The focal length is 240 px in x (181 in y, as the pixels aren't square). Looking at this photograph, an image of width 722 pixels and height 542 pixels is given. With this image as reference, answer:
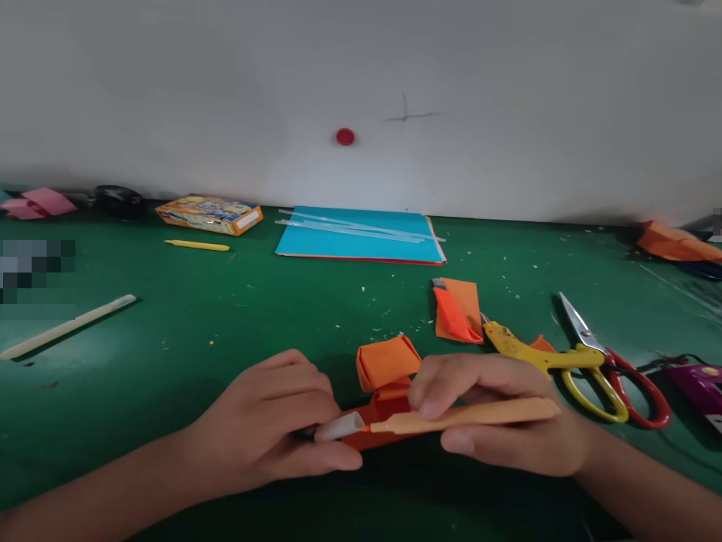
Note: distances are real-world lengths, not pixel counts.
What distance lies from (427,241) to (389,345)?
0.325 m

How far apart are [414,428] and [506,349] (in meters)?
0.223

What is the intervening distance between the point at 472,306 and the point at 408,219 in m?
0.304

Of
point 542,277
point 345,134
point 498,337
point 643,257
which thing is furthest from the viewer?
point 643,257

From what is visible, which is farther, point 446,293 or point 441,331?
point 446,293

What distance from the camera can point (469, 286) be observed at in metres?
0.398

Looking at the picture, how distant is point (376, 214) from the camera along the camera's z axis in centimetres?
56.1

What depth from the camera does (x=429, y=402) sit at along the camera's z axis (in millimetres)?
133

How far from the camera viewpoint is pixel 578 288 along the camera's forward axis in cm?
41.4

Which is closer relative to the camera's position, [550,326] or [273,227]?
[550,326]

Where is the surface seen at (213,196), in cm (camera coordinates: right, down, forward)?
(-30.0, -20.3, 51.3)

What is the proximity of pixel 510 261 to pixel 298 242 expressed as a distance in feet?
1.367

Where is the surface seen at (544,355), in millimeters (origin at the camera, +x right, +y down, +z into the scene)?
(221, 136, 275)

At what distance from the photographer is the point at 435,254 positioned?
45.4cm

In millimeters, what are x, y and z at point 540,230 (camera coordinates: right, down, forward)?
(440, -130, 565)

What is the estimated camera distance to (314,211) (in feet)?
1.797

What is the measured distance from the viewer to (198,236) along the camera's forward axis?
461mm

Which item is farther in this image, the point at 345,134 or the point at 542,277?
the point at 542,277

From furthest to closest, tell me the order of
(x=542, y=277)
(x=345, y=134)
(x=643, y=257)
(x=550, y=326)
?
1. (x=643, y=257)
2. (x=542, y=277)
3. (x=345, y=134)
4. (x=550, y=326)

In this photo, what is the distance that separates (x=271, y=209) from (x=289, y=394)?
19.85 inches

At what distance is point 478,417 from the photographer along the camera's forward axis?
127mm

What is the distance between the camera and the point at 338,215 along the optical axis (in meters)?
0.541

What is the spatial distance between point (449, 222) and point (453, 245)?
0.112 meters
